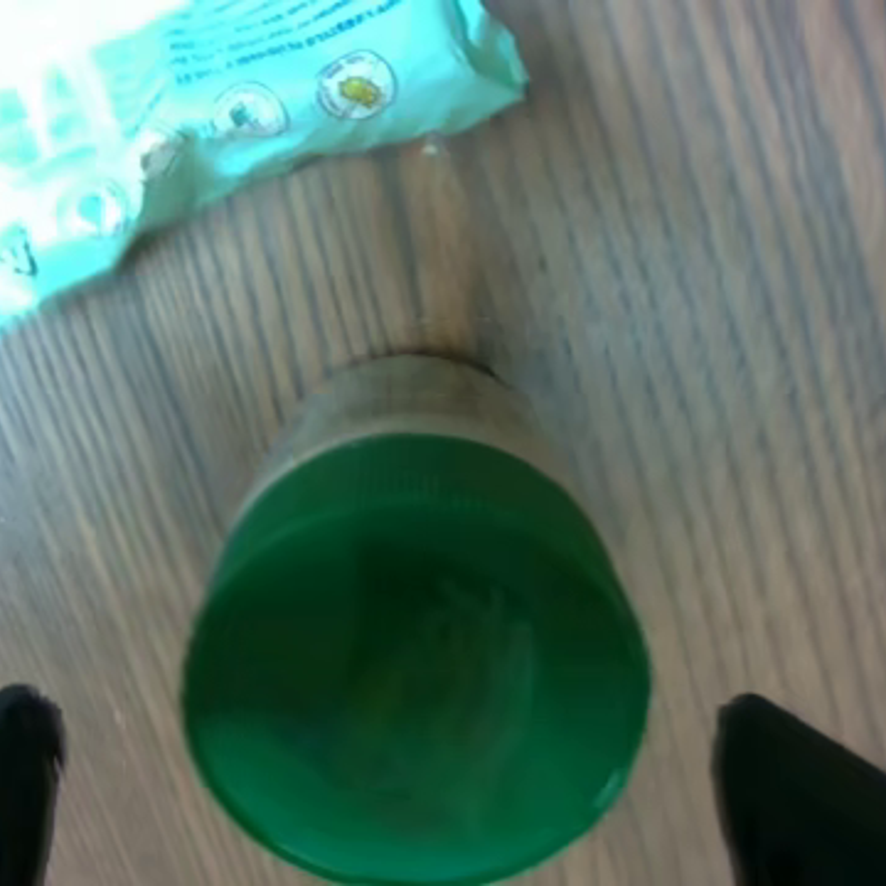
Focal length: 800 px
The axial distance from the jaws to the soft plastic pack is 80 millimetres.
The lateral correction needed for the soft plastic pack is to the left.
